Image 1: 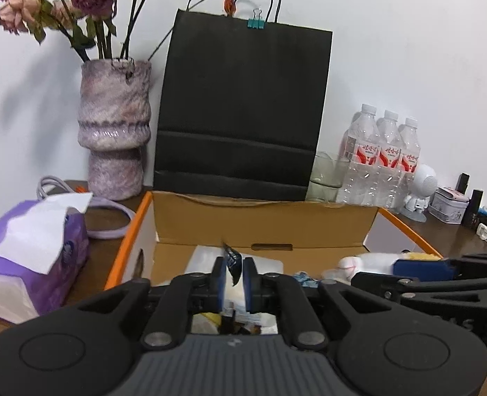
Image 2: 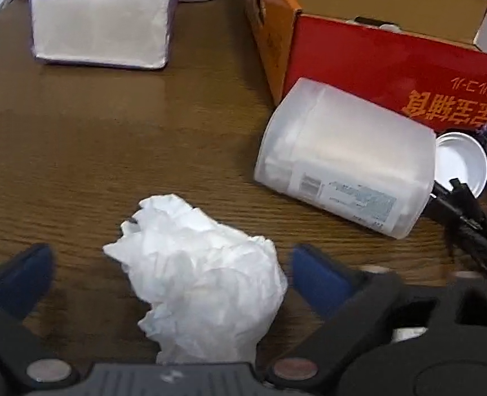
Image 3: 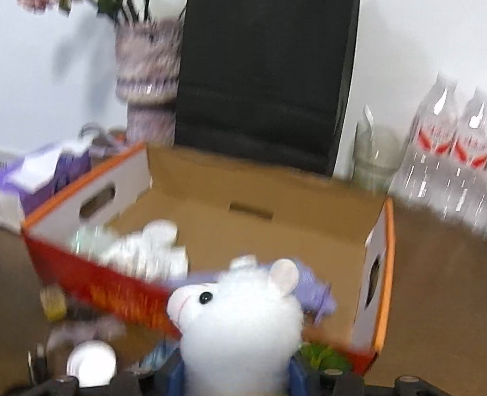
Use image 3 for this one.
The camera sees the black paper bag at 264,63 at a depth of 19 inches.
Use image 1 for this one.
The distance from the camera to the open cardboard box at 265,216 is 13 inches.
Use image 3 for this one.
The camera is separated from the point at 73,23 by 28 inches.
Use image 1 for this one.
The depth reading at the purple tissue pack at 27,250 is 6 inches.
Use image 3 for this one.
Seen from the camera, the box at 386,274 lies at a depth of 11 inches.
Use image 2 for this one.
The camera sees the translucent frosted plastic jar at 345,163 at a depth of 8 inches.
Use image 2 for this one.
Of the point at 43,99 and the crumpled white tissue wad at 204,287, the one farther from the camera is the point at 43,99.
